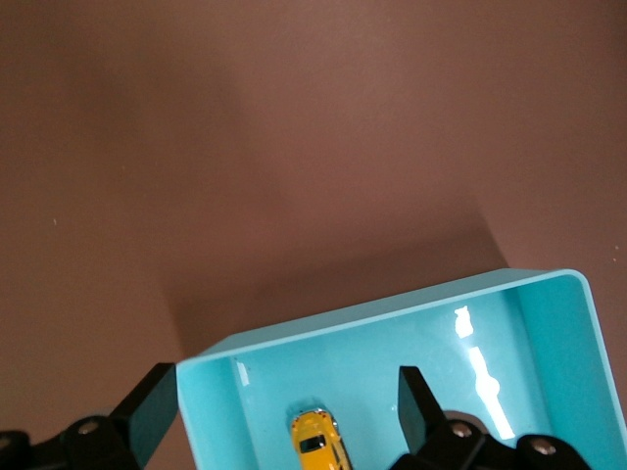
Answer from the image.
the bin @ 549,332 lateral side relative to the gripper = right
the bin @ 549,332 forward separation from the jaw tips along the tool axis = 6.3 inches
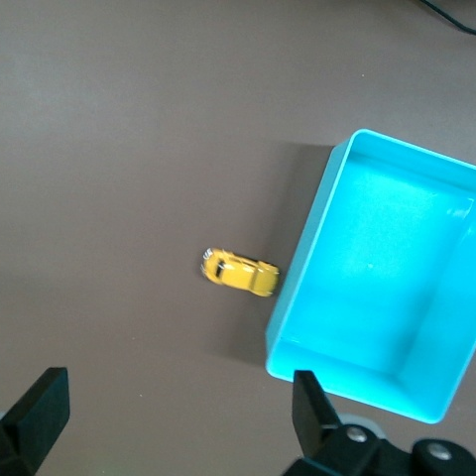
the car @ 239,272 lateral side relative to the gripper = right
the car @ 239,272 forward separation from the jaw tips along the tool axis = 14.8 inches
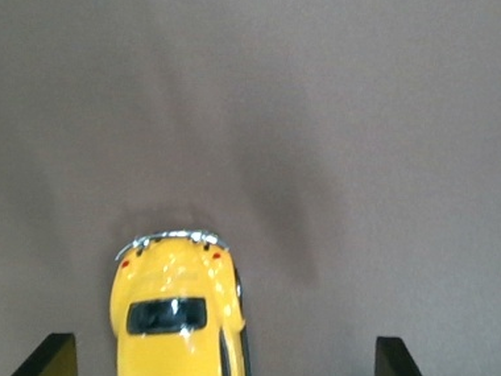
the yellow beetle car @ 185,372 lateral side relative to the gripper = left
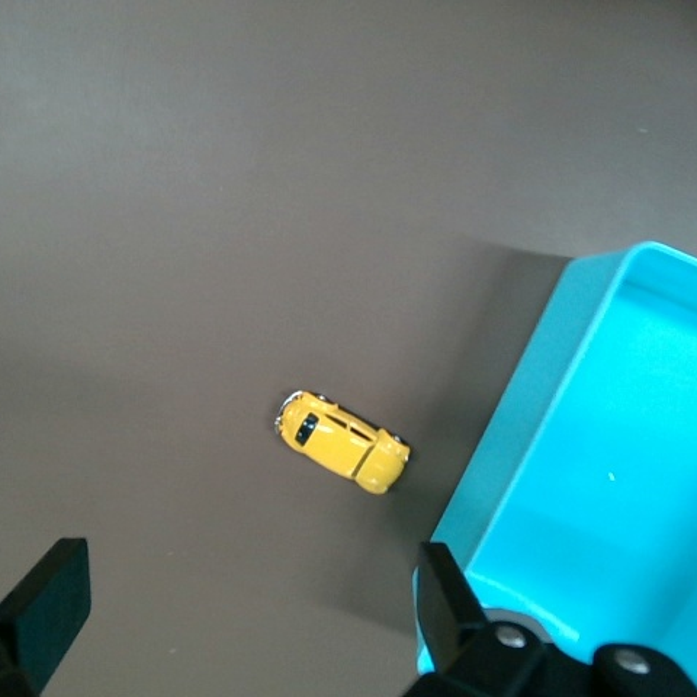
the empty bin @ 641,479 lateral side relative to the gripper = right
